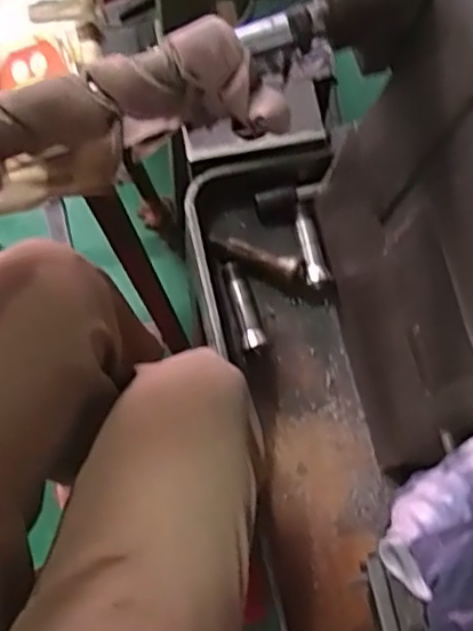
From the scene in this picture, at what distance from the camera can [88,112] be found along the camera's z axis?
0.364 m

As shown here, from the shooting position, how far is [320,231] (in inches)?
23.12

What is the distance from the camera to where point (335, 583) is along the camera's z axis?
0.498 meters

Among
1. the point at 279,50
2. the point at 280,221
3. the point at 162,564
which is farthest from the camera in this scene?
the point at 280,221

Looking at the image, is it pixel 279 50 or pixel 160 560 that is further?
pixel 279 50

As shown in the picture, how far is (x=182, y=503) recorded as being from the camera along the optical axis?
0.375 meters

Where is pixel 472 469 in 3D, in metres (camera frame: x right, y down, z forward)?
(0.112, 0.074, 0.330)

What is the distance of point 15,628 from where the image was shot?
0.386 meters

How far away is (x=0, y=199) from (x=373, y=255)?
325mm

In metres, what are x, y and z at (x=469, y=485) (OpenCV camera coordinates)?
(0.108, 0.080, 0.323)

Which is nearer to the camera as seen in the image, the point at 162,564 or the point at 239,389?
the point at 162,564

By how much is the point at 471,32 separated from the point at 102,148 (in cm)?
37.0

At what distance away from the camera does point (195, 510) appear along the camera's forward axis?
1.233 feet

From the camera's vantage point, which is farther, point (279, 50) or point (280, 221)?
point (280, 221)

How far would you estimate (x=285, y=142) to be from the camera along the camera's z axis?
1.908 ft

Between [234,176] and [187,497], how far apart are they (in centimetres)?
29.7

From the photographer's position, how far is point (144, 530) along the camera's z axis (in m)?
0.367

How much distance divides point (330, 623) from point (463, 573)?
231 mm

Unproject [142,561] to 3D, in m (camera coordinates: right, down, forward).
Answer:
(-0.051, 0.132, 0.360)

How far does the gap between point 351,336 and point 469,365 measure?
0.161 meters

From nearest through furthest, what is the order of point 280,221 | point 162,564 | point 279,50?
point 162,564 → point 279,50 → point 280,221

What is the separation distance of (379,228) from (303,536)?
22.9cm

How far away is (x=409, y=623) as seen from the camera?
1.102 feet
